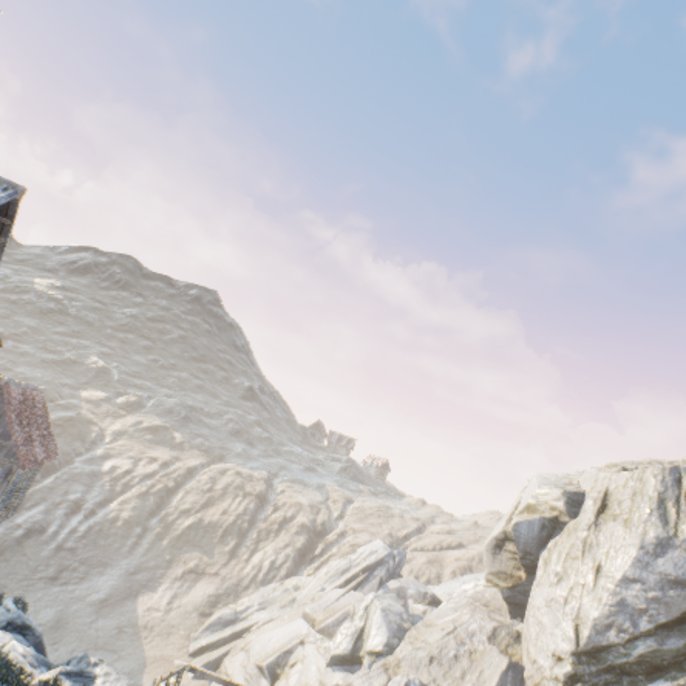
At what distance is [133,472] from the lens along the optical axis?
59.1m

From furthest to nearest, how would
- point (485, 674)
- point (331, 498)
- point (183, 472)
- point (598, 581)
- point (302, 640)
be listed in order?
point (331, 498), point (183, 472), point (302, 640), point (485, 674), point (598, 581)

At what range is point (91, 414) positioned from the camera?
6740 cm

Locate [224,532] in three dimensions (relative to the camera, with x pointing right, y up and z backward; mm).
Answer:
(-11594, -19106, -54172)

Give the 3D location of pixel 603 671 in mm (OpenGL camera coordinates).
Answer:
(12014, -14919, -22550)

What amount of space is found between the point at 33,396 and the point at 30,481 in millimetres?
4328

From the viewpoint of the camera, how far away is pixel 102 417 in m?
68.7

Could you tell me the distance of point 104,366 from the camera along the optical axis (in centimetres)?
8254

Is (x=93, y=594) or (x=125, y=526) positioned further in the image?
(x=125, y=526)

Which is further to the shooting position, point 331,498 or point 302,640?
point 331,498

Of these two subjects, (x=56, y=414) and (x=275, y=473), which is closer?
(x=56, y=414)

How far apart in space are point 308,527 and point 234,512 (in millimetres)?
8309

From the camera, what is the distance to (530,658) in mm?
26760

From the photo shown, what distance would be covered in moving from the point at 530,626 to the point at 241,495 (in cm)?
4019

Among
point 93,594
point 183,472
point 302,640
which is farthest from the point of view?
point 183,472

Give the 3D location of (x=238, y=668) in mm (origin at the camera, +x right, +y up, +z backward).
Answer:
(-6749, -22026, -36793)

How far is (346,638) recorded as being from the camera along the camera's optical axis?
113ft

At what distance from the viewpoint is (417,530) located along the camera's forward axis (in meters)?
66.4

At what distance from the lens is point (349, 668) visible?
3312cm

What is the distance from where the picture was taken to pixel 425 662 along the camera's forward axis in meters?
30.7

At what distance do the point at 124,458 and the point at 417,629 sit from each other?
40369 mm

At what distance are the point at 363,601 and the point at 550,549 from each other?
14.1 metres

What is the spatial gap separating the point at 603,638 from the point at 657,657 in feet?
7.27
